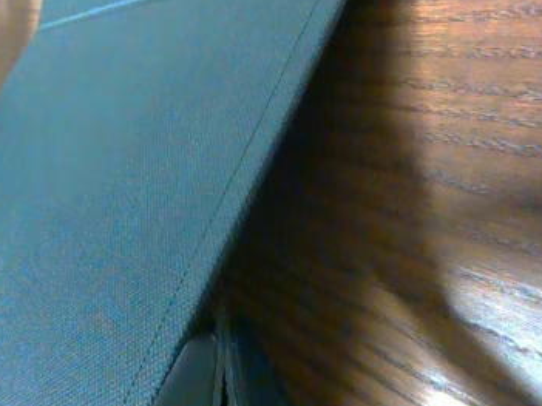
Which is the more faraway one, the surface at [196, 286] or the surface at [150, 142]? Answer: surface at [150, 142]
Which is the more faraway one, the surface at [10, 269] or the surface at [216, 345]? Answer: surface at [10, 269]
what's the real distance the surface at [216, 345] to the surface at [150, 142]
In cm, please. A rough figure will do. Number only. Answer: 6
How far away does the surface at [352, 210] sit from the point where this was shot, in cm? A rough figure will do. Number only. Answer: 11
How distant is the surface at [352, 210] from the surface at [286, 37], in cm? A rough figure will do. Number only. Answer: 4
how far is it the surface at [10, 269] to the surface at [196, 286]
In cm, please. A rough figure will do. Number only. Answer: 8
